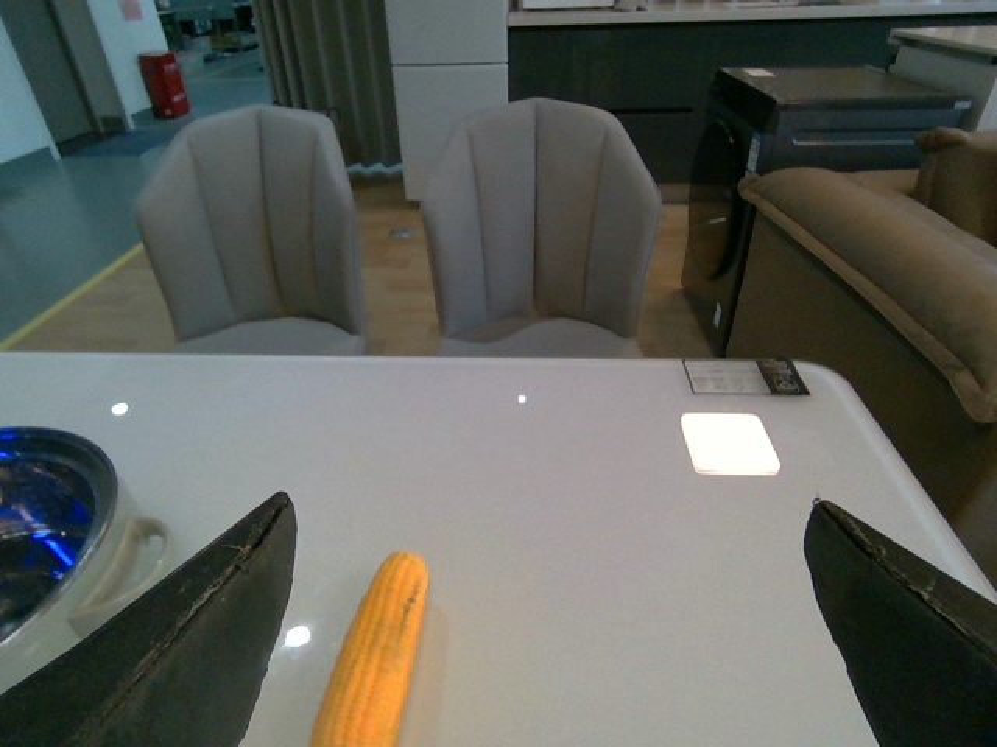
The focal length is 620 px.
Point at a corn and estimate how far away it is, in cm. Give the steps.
Location: (365, 696)
Edges: (343, 645), (413, 661)
Span in pixels = sqrt((413 - 343)**2 + (661 - 645)**2) = 72 px
Real span ~ 4.5 cm
Distance from the camera = focal length * real span / span in pixels = 620 * 4.5 / 72 = 38.8 cm
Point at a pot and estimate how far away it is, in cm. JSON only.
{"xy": [56, 598], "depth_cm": 33.5}
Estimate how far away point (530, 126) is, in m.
1.199
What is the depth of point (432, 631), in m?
0.463
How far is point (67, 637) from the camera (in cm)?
33.8
